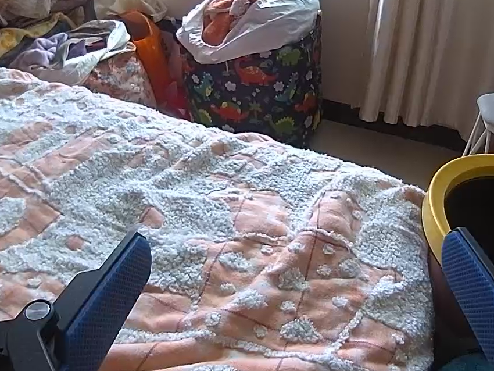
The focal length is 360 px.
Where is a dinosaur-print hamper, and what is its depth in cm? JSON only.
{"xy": [271, 91], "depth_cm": 116.9}
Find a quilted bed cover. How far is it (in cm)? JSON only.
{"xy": [271, 356], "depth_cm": 18.7}
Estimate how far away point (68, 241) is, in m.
0.236
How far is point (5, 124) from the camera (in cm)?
38.0
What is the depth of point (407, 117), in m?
1.371
